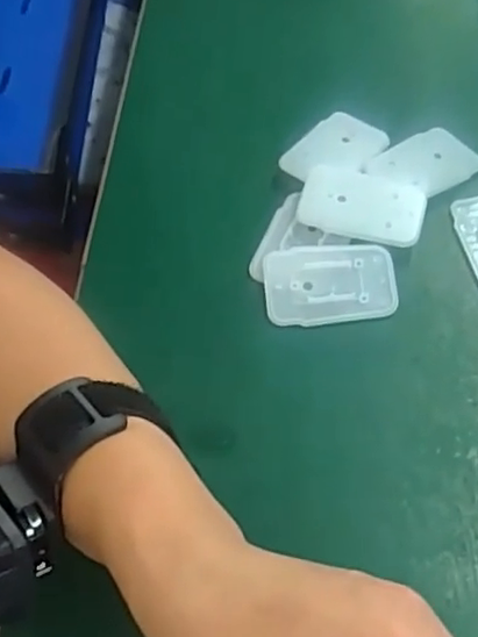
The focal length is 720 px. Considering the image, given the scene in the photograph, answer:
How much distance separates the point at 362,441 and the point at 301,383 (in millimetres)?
43

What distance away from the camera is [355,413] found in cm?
34.8

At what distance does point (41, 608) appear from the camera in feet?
0.976

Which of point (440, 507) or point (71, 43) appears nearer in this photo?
point (440, 507)

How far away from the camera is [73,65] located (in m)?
0.879

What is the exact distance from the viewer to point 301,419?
35.1 cm

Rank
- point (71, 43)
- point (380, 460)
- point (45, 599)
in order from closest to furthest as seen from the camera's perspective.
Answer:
1. point (45, 599)
2. point (380, 460)
3. point (71, 43)

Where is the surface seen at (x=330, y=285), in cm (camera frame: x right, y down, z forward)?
(5.0, -1.7, 37.7)

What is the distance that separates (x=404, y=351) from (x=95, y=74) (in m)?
0.620

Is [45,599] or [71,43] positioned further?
[71,43]

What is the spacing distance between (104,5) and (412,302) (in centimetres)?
64.8

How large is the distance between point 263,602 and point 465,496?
15.8 centimetres

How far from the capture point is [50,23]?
0.861 m

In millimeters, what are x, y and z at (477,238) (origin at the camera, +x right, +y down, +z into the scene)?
(135, -44, 394)

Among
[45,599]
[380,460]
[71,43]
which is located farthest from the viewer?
[71,43]

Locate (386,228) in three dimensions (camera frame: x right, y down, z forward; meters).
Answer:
(0.082, -0.049, 0.389)

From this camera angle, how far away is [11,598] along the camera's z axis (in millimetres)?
245

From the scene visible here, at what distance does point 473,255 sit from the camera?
388 millimetres

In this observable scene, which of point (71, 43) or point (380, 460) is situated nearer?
point (380, 460)

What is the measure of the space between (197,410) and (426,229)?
165mm

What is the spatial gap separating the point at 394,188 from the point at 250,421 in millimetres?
156

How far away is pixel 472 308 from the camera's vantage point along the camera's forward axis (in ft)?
1.224

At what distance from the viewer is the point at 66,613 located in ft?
0.979
